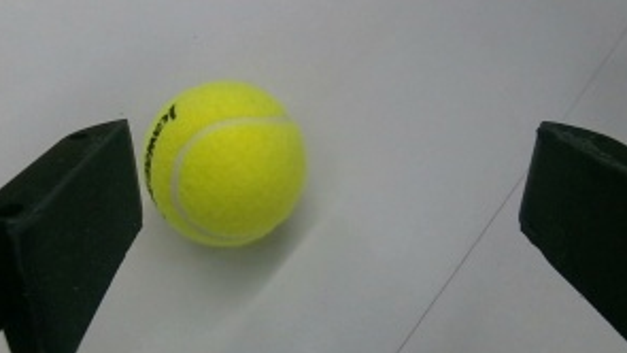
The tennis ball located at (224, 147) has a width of 6.1 cm.
